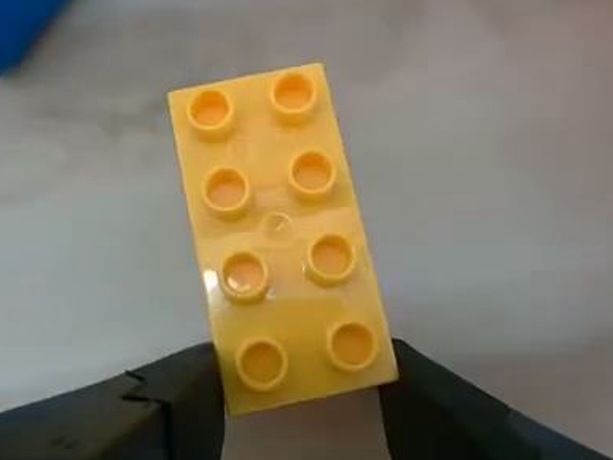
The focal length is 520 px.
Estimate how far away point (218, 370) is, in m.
0.094
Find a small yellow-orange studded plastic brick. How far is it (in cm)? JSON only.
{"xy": [284, 255], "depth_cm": 9.2}
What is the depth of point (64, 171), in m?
0.167
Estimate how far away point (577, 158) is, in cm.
15.0
